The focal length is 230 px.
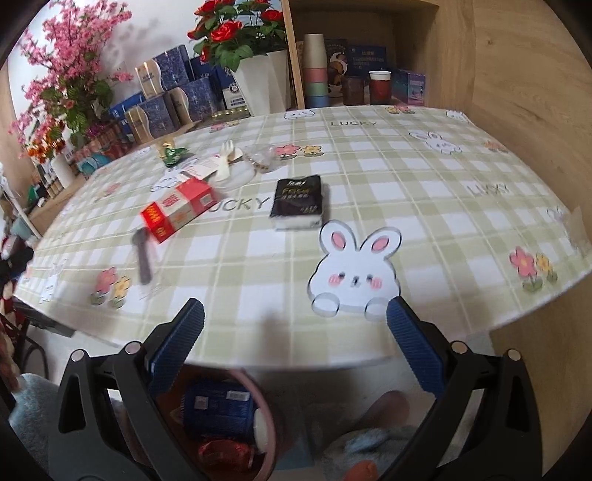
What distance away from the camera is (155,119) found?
66.2 centimetres

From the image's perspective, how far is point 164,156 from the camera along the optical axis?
39.3 cm

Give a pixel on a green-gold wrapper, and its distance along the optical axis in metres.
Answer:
[173,152], 0.381 metres

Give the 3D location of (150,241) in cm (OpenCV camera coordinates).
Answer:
(-17.4, 0.5, 23.3)

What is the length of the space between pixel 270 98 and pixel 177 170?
1.148 feet

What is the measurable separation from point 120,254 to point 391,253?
30.9cm

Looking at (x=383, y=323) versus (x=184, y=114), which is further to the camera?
(x=184, y=114)

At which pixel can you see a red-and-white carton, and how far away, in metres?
(177,209), 0.228 metres

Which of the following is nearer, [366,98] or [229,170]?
[229,170]

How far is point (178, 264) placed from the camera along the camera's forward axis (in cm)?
20.4

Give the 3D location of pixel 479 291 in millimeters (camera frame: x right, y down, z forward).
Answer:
(151, 45, 139)

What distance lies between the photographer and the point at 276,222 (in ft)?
0.69

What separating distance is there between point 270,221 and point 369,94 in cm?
58.5

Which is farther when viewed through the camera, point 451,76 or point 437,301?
point 451,76

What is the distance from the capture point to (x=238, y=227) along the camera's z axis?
0.750 ft

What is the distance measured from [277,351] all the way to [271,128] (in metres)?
0.42

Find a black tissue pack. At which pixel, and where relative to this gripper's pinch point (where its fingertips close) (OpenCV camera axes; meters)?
[298,202], offset (0.000, -0.070, 0.086)

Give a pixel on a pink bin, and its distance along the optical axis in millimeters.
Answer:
(264, 414), 221 millimeters

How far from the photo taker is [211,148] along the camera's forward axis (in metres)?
0.40

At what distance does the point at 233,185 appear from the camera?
28.1 centimetres

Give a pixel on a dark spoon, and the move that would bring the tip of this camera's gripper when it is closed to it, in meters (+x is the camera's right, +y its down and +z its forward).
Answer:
[143,255], offset (-0.177, -0.015, 0.090)

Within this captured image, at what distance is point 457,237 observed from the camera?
181 mm

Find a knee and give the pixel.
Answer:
(388,407)
